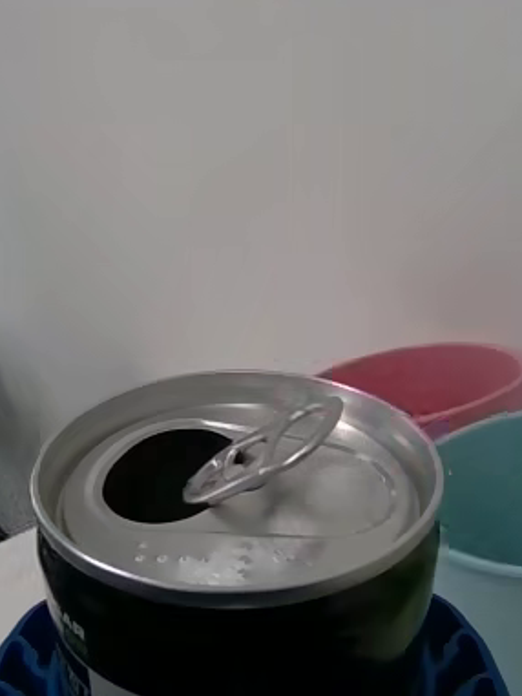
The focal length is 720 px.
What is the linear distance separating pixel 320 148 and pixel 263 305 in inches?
7.98

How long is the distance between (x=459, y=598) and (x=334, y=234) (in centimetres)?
40.7

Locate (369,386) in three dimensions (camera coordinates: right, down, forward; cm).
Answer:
(8.6, 3.1, 57.8)

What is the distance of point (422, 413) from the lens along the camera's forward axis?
1.884 ft

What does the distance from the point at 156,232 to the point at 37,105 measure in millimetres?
362

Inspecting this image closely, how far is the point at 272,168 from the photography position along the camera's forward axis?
69.0cm

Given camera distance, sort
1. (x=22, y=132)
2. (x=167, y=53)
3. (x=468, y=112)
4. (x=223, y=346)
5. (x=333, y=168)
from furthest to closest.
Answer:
(x=22, y=132) > (x=223, y=346) > (x=167, y=53) > (x=333, y=168) > (x=468, y=112)

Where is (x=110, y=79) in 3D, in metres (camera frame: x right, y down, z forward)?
(-0.188, -0.335, 0.896)

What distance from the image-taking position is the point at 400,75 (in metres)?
0.535

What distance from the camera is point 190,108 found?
0.771m

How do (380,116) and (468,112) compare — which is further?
(380,116)

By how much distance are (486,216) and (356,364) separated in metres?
0.149

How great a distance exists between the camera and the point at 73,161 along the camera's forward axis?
3.492 ft

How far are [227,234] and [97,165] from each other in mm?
314

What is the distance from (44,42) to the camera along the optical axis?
1.016 m

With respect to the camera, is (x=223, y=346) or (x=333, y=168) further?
(x=223, y=346)

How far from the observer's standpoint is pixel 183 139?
0.804 m

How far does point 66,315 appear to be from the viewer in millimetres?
1301

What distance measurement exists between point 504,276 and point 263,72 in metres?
0.298

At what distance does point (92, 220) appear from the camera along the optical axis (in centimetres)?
107.4

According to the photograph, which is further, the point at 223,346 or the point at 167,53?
the point at 223,346

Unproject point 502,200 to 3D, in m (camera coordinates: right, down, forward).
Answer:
(0.165, -0.101, 0.496)

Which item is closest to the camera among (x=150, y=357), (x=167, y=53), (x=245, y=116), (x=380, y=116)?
(x=380, y=116)
